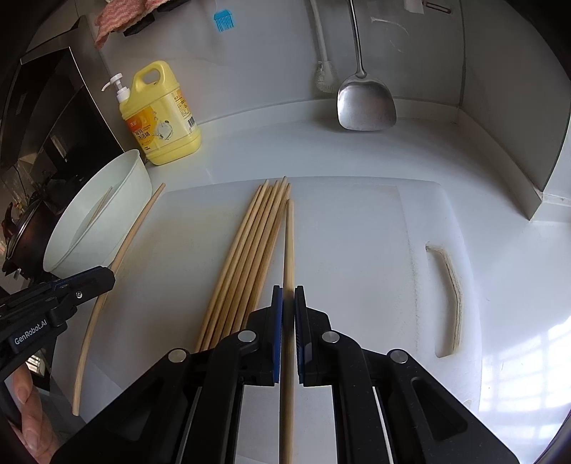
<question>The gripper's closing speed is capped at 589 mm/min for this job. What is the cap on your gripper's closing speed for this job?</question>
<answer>My gripper's closing speed is capped at 589 mm/min.</answer>
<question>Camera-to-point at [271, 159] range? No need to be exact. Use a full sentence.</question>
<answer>Relative to the camera, the point at [271, 159] sits at a depth of 31 cm.</answer>
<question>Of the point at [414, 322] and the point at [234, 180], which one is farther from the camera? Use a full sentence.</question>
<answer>Measured from the camera, the farther of the point at [234, 180] and the point at [414, 322] is the point at [234, 180].</answer>
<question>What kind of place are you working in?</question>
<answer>You are working at a light-coloured kitchen counter.</answer>
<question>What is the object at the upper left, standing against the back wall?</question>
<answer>A yellow pump bottle</answer>
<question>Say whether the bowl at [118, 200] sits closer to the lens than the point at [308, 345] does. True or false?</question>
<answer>False.</answer>
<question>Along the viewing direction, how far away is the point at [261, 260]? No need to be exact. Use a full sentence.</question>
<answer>Measured from the camera, the point at [261, 260] is 18 cm away.</answer>
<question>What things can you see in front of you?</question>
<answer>Chopsticks, a white cutting board, a bowl, a yellow pump bottle, a metal spatula and a gripper</answer>
